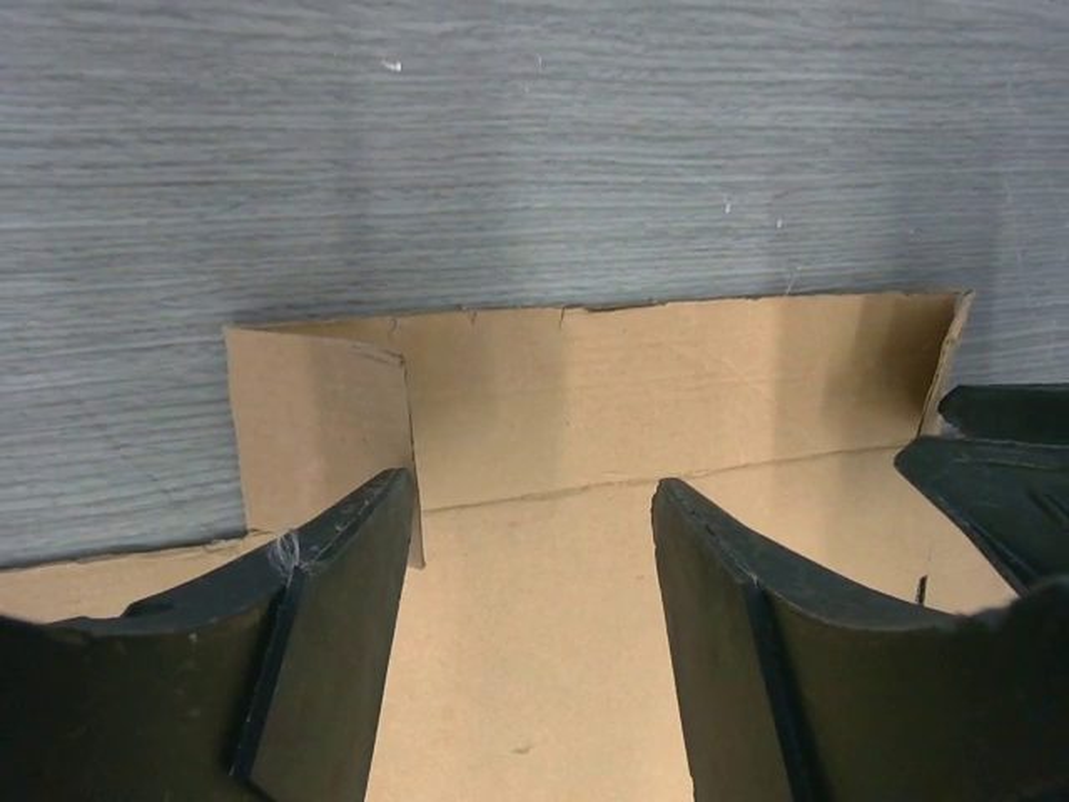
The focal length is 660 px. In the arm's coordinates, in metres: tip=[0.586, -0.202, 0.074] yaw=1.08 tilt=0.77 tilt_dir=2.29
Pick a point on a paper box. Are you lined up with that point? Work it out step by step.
Paper box: at (540, 421)
Going straight down, the gripper lands at: (471, 430)
Gap right in the picture ≈ 0.023 m
Gap up in the picture ≈ 0.002 m
Picture right, in the arm's axes = (cos(yaw), sin(yaw)) = (cos(1.08), sin(1.08)) = (0.471, 0.882)
Picture up, in the arm's axes = (-sin(yaw), cos(yaw)) = (-0.882, 0.471)
Move = gap right × picture right + gap up × picture up = 0.023 × (0.471, 0.882) + 0.002 × (-0.882, 0.471) = (0.009, 0.021) m
Target = tip + move = (0.586, -0.202) + (0.009, 0.021) = (0.595, -0.181) m
Length of the move = √(0.009² + 0.021²) = 0.023 m
Lined up (within 0.02 m)? 0.023 ≥ 0.02, so no
